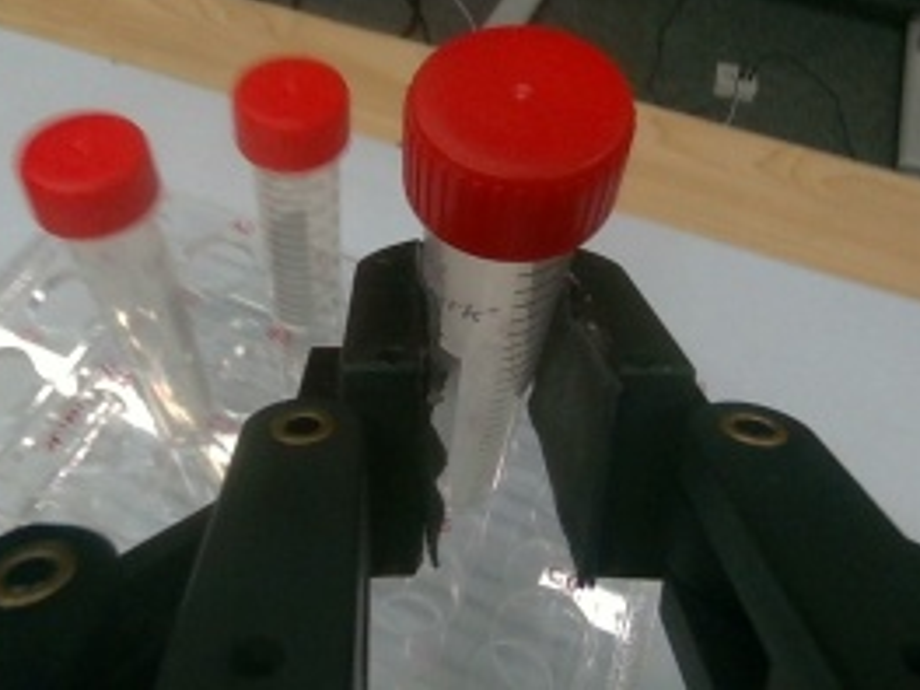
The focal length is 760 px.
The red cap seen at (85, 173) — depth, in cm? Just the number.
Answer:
11.9
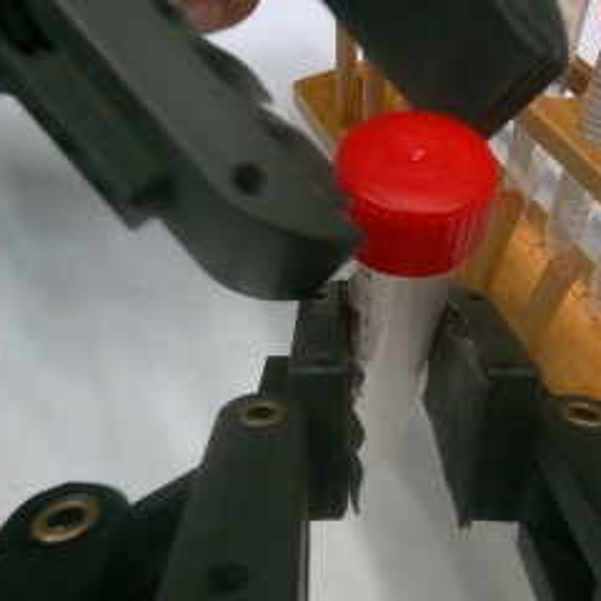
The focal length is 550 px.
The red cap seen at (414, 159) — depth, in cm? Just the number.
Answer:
5.5
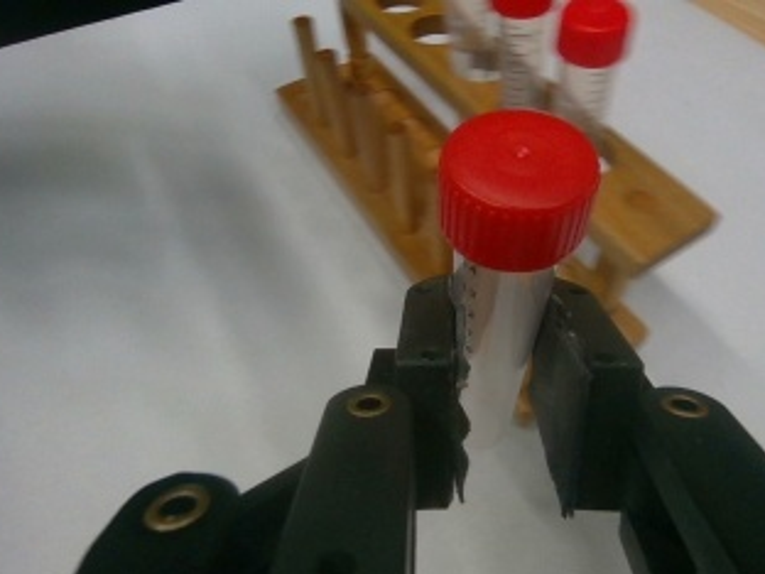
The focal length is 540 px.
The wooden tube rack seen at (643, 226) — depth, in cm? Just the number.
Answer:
16.2
